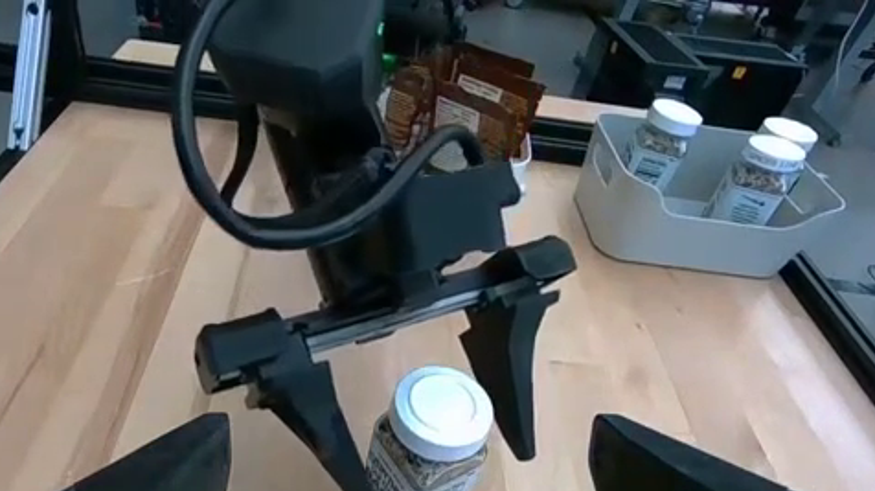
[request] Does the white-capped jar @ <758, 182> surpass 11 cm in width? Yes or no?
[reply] no
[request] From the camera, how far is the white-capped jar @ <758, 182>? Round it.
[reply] ~50 cm
